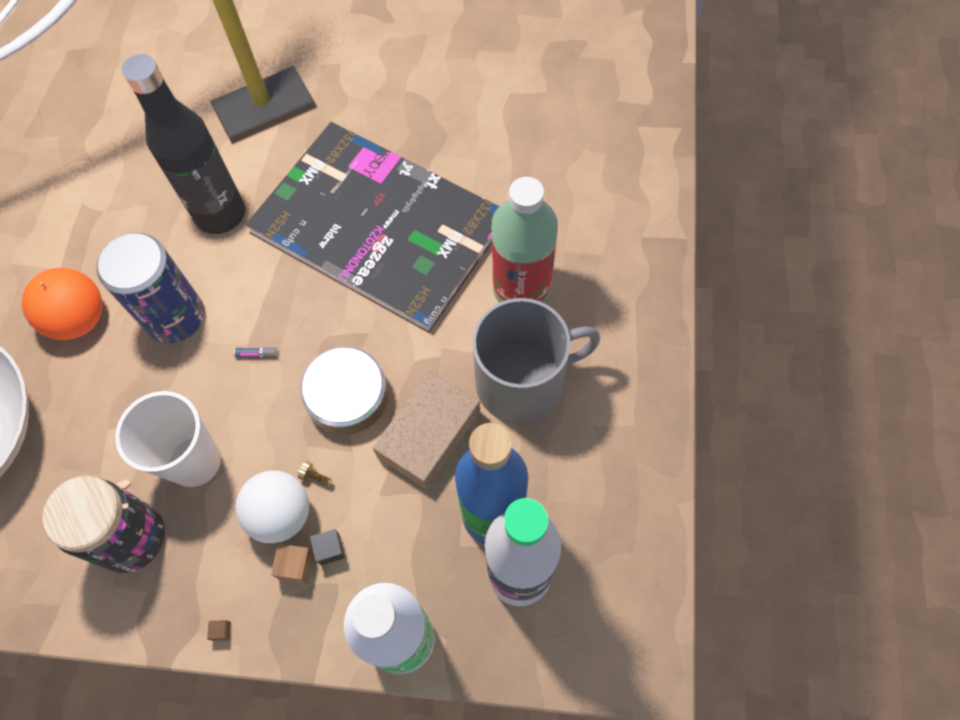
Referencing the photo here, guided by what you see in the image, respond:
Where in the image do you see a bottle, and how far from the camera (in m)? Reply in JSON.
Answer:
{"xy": [489, 479], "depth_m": 0.636}

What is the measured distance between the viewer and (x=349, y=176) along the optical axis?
952 mm

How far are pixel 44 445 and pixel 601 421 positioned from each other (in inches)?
22.18

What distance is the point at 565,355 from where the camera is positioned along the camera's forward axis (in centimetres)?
76.9

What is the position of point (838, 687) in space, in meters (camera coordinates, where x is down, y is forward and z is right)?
(0.549, 1.415, 0.601)

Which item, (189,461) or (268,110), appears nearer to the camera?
(189,461)

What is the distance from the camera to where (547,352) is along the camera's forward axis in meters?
0.87

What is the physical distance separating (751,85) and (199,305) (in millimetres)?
1481

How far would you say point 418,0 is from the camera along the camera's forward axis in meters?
1.08

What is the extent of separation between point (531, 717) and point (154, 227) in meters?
0.98

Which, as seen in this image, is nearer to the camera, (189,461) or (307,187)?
(189,461)

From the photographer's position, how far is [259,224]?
0.93 m

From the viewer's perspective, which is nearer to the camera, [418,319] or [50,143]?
[418,319]

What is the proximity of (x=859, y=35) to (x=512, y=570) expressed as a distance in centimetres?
181.9

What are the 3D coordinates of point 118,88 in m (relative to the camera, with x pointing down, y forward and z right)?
(-0.332, 1.032, -0.442)

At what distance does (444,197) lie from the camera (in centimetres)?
93.8

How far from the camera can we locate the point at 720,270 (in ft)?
5.67

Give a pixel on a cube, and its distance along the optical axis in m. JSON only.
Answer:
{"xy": [219, 630], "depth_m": 0.764}

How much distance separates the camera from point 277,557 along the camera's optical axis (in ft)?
2.55
